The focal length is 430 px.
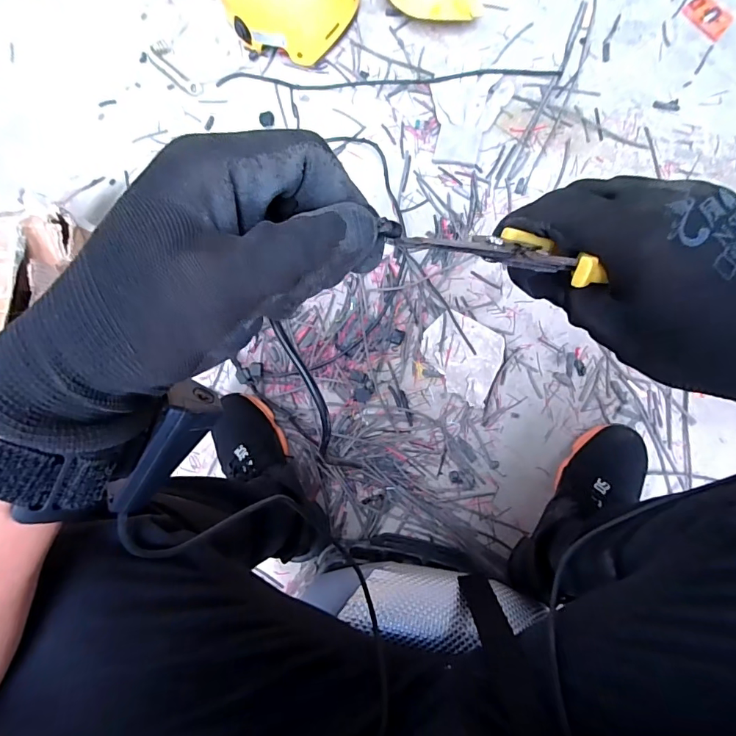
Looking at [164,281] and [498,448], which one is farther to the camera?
[498,448]

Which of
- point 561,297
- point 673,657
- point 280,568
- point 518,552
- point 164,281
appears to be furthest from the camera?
point 280,568

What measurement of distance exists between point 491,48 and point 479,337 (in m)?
0.505

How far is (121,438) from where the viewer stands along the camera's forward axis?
0.538ft

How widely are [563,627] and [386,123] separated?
75.5 centimetres

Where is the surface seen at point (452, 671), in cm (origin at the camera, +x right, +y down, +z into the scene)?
(7.4, 26.7, 37.8)

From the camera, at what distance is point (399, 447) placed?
0.671 m

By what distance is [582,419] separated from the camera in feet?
2.127

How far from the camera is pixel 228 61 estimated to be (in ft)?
2.588

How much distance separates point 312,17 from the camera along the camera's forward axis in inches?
28.28

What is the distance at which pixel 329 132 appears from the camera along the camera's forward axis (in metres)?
0.746

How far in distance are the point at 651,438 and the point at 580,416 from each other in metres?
0.103

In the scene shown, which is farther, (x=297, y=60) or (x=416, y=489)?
(x=297, y=60)

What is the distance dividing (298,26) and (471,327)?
0.585 m

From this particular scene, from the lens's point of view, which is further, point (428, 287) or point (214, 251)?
point (428, 287)

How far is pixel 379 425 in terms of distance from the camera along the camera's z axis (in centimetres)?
67.7

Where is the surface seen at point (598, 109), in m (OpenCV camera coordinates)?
(0.377, -0.424, 0.706)

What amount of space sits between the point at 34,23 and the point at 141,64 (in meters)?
0.263

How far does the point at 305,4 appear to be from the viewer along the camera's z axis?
706mm

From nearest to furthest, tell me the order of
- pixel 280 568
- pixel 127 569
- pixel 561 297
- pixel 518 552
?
pixel 561 297 → pixel 127 569 → pixel 518 552 → pixel 280 568

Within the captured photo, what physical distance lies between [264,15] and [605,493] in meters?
0.907

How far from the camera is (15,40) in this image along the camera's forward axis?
84.8 centimetres

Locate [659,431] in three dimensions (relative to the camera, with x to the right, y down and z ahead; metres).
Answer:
(0.429, 0.093, 0.633)
